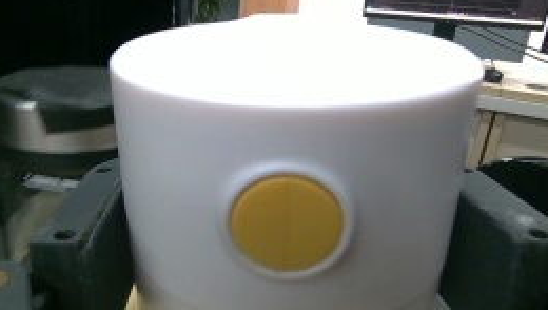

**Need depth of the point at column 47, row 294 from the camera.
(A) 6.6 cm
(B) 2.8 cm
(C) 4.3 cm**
A

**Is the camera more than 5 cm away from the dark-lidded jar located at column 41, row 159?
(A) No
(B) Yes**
B

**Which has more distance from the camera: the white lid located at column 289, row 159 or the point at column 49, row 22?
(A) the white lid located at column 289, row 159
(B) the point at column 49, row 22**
B

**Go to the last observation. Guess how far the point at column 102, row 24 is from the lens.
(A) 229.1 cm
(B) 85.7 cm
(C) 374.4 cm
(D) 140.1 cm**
D

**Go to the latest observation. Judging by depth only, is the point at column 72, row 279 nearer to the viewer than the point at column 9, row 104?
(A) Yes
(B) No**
A

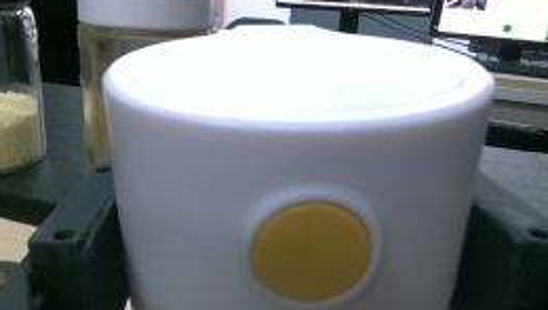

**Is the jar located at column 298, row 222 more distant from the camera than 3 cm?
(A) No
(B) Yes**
B

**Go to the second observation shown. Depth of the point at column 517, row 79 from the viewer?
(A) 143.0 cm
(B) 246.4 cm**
A

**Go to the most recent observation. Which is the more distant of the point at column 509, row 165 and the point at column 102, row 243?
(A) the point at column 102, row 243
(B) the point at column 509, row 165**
B

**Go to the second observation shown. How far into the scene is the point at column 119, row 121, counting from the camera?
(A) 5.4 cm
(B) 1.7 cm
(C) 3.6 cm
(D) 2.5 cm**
A

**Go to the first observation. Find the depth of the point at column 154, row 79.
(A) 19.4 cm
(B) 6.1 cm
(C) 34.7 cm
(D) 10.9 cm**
B

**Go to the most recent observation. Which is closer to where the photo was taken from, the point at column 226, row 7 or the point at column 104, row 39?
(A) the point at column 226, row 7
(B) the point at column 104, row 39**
B

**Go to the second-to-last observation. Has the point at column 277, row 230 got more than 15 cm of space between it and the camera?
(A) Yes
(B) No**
B

